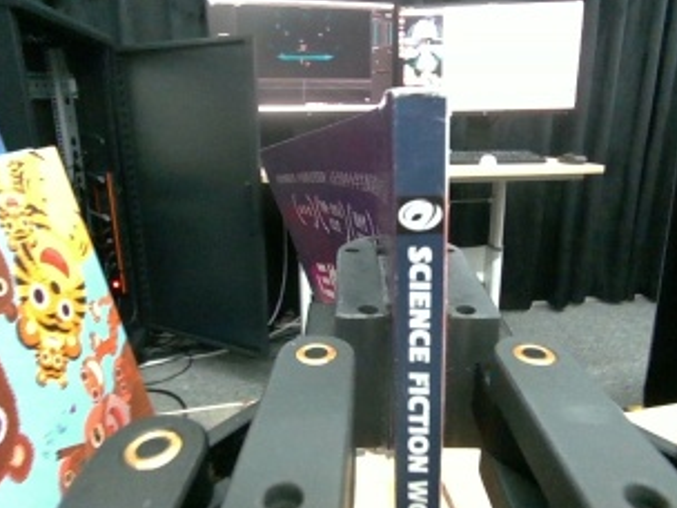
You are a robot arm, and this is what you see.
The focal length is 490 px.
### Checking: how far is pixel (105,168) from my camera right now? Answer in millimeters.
1674 millimeters

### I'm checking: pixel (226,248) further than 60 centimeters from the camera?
Yes

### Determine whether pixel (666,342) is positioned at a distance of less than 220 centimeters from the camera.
Yes

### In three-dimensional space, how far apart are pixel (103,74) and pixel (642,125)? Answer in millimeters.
2210 millimeters

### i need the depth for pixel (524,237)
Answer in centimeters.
217.0 centimeters

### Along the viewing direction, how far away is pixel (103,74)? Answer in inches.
63.2 inches

